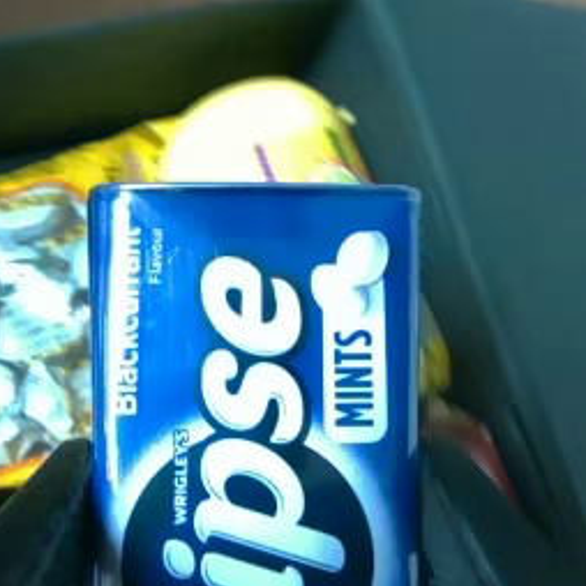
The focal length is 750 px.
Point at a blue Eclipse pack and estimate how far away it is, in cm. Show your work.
Position in the image: (252, 275)
Edge pixels: (96, 415), (417, 412)
Size in the image = √((417 − 96)² + (415 − 412)²) = 321 px
Physical size ≈ 3.4 cm
Distance from the camera = focal length × physical size ÷ size in the image = 750 × 3.4 ÷ 321 = 7.9 cm
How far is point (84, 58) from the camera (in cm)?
20.0
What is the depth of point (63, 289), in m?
0.21
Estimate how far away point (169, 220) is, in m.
0.08
